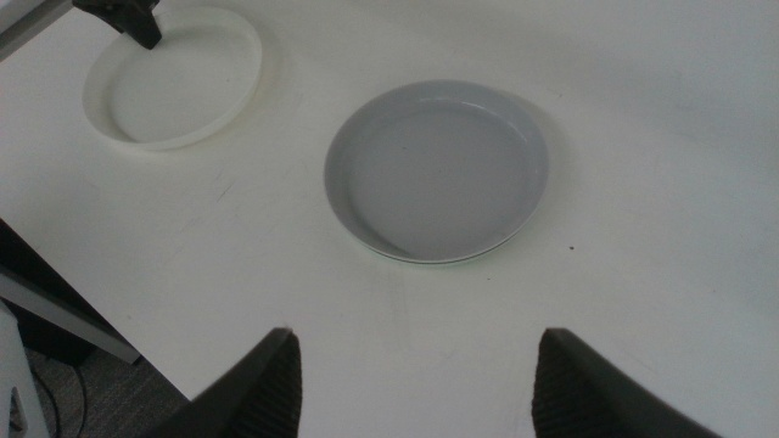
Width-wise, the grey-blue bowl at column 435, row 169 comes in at 18.4 cm.
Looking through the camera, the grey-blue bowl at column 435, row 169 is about 47.0 cm away.
